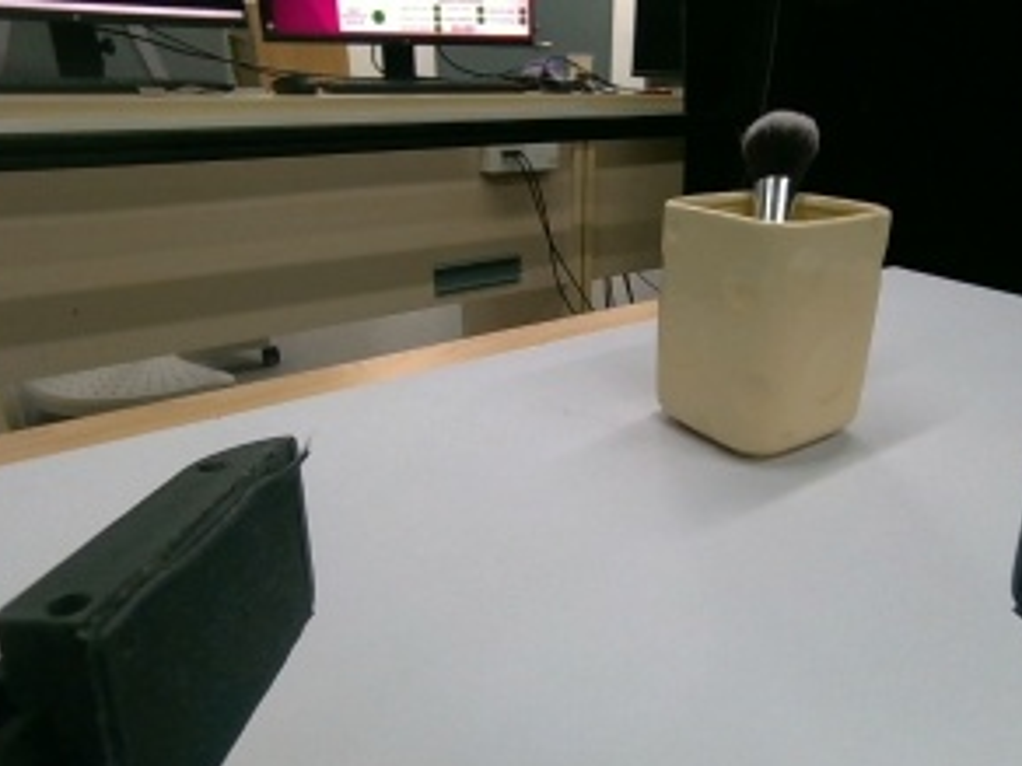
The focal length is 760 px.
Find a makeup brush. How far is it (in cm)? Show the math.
Position in the image: (782, 138)
Opposite edges: (747, 167), (806, 167)
Size in pixels = 806 - 747 = 59 px
Actual size: about 2.8 cm
Distance from the camera = focal length * actual size / size in pixels = 760 * 2.8 / 59 = 36.1 cm
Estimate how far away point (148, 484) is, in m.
0.326
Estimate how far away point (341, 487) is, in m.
0.326
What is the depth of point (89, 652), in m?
0.056
